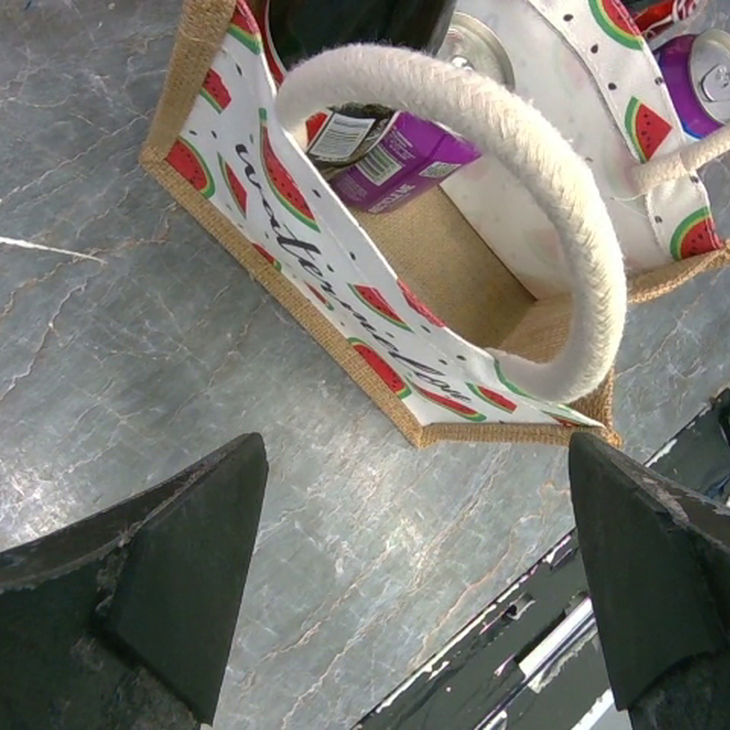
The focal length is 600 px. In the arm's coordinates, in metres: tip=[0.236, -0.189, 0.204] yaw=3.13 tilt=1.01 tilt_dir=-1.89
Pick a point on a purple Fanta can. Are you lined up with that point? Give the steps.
Purple Fanta can: at (418, 152)
Spot straight below the gripper: (263, 421)
Error right in the picture: about 0.047 m
Error up in the picture: about 0.119 m
Picture right, in the arm's axes = (cos(yaw), sin(yaw)) = (cos(3.13), sin(3.13)) = (-1.000, 0.012)
Picture up, in the arm's axes = (-sin(yaw), cos(yaw)) = (-0.012, -1.000)
Move = error right * picture right + error up * picture up = 0.047 * (-1.000, 0.012) + 0.119 * (-0.012, -1.000) = (-0.048, -0.118) m
New position = tip + move = (0.236, -0.189) + (-0.048, -0.118) = (0.188, -0.307) m
Distance to move = sqrt((-0.048)^2 + (-0.118)^2) = 0.127 m
Lined up (within 0.02 m)? 0.127 >= 0.02, so no
